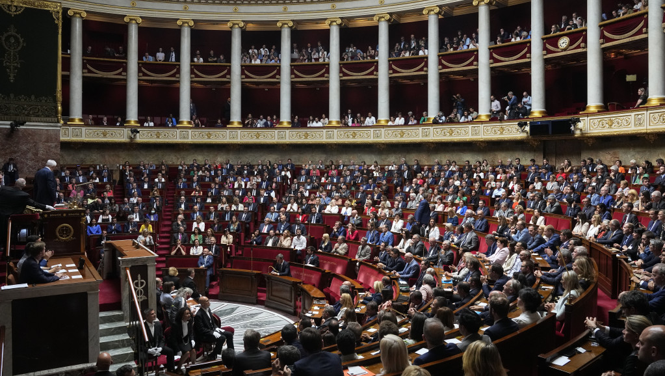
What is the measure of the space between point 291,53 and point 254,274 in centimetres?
1672

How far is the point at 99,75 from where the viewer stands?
23.9 meters

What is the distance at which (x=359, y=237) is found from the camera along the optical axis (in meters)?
14.2

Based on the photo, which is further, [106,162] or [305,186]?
[106,162]

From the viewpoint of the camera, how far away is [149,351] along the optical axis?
271 inches

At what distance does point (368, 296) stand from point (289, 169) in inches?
516

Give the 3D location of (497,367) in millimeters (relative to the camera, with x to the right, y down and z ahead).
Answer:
(1057, 1150, 3361)

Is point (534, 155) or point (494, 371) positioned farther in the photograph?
point (534, 155)

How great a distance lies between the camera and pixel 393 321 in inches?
229

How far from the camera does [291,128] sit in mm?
24109

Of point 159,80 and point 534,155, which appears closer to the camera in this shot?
point 534,155

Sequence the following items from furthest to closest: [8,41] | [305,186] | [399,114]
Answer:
[399,114], [305,186], [8,41]

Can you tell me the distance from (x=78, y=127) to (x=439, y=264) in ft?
62.3

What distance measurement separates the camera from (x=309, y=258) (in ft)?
42.4

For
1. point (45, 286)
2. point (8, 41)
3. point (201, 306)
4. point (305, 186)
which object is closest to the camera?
point (45, 286)

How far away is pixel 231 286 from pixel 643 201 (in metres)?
9.44

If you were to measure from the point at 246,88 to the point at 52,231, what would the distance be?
20.4m

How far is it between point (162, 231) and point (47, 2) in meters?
7.66

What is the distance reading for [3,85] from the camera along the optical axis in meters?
12.8

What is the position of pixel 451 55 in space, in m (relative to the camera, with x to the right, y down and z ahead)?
(5.08, -5.65, 22.42)

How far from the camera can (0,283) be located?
771cm

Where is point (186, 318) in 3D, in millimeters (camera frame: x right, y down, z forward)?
(-2123, 1901, 7660)

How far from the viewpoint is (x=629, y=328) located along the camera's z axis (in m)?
4.08
